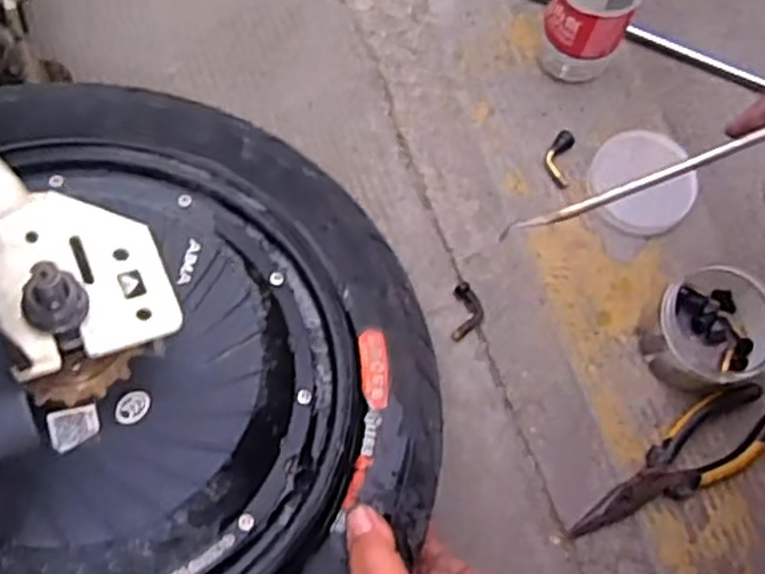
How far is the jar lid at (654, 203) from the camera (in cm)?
64.2
